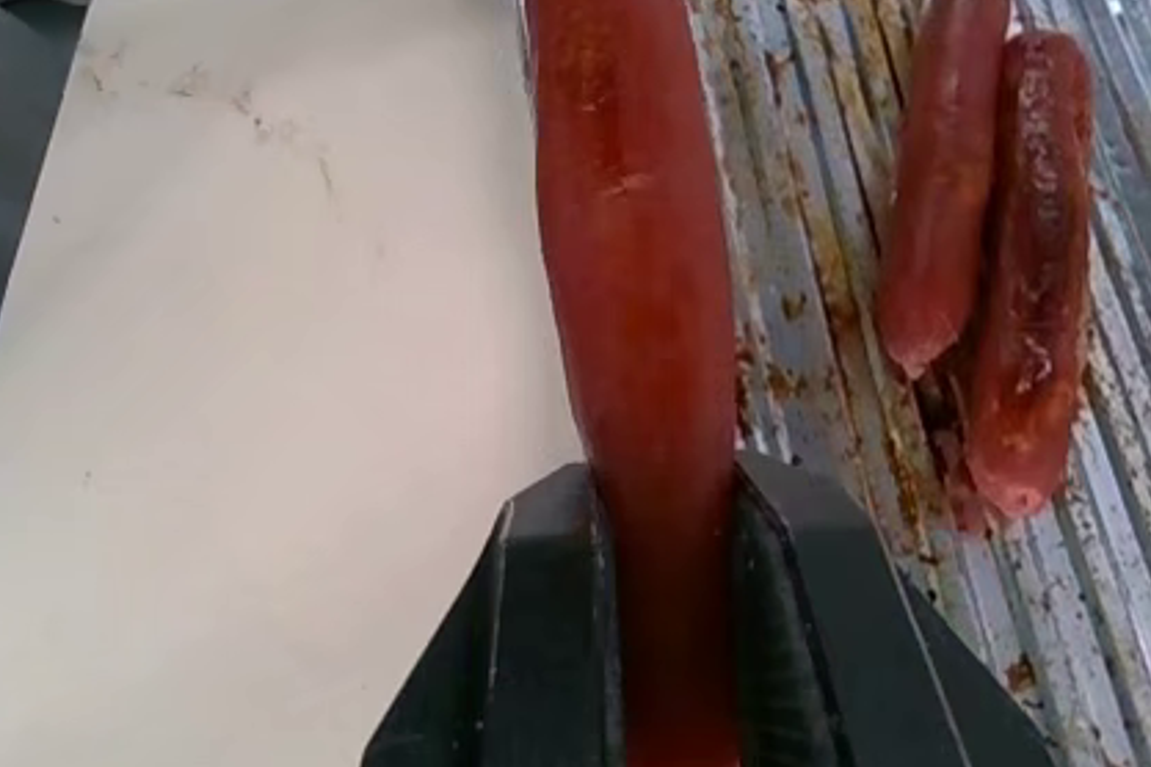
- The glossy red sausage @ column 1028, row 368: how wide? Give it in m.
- 0.017 m
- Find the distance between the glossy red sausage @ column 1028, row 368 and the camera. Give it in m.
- 0.187 m
